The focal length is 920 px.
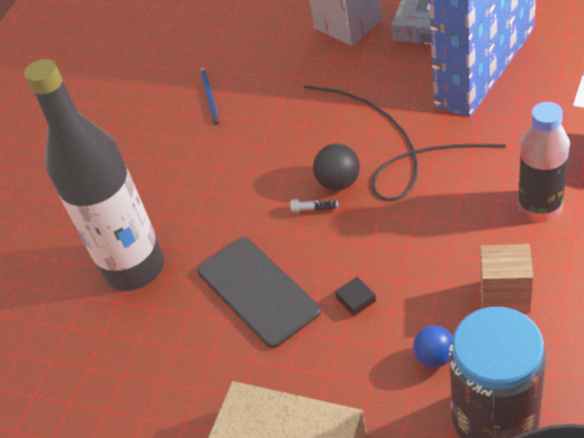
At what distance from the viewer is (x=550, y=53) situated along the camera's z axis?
3.995 ft

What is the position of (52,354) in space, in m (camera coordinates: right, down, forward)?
(-0.266, 0.150, 1.026)

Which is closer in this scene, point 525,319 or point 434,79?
point 525,319

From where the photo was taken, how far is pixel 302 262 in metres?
1.05

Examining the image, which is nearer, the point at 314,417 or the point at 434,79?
the point at 314,417

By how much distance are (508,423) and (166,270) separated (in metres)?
0.45

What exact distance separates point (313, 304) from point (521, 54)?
1.566ft

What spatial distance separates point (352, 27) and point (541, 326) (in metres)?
0.53

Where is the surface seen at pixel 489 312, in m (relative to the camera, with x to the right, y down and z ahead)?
(0.175, 0.083, 0.810)

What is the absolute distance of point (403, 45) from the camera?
1275mm

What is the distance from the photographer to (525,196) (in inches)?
40.12

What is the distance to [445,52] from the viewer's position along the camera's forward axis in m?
1.11

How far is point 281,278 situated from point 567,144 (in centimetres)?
34.3

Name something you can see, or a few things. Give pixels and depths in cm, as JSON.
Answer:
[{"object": "pencil", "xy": [209, 97], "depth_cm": 125.5}, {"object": "ball", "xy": [336, 167], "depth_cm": 107.6}, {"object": "block", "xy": [355, 296], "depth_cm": 99.3}]

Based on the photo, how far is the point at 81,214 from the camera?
968mm

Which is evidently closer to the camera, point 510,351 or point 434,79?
point 510,351

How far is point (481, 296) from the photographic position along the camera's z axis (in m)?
0.99

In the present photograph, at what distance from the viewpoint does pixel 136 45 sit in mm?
1367
